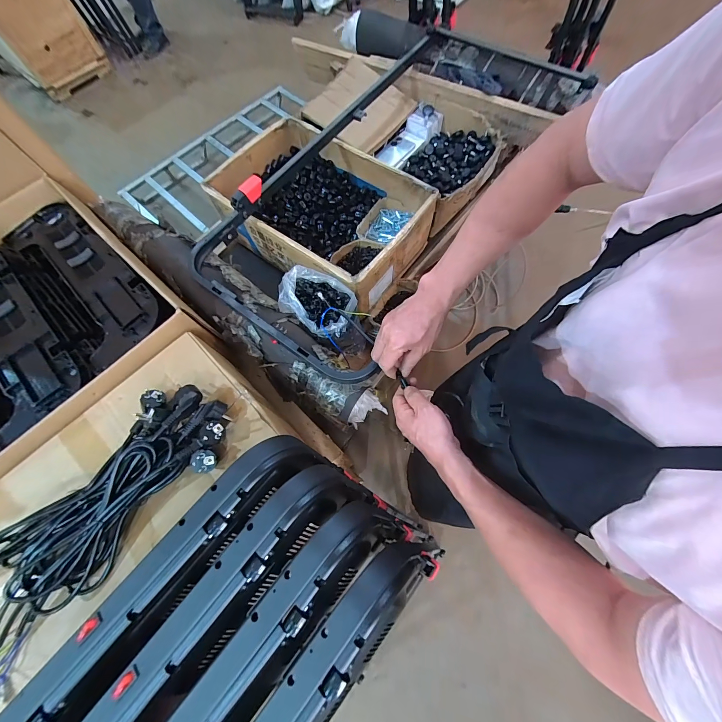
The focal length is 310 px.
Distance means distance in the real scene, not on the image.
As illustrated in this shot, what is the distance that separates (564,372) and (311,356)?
1.304ft

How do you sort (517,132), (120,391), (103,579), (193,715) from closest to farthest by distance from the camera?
(193,715), (103,579), (120,391), (517,132)

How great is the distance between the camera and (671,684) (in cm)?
22.1

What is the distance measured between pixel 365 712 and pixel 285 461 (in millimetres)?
1246

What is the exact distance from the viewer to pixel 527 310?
52.18 inches

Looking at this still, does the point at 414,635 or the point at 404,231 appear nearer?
the point at 404,231

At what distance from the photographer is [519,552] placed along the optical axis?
0.359 m

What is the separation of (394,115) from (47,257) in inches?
40.28

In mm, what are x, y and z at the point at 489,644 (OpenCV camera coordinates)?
(463, 1019, 1131)

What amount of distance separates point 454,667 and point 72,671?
4.200ft

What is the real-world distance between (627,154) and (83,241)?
0.994 m

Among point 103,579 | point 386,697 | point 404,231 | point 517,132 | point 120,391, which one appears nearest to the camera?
point 103,579

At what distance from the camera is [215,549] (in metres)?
0.371

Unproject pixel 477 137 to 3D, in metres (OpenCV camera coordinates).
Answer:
(0.341, -0.657, 0.923)

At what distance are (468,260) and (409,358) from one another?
0.169 meters

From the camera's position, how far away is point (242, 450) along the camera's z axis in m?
0.504

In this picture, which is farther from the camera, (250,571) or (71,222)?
(71,222)

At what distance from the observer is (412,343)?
0.474 metres

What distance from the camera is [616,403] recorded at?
25.3 cm

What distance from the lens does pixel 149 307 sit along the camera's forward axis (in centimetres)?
64.7

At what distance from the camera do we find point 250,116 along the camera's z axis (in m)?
2.207

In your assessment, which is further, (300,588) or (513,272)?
(513,272)

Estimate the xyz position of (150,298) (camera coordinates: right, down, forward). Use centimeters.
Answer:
(-43.6, -12.9, 64.9)
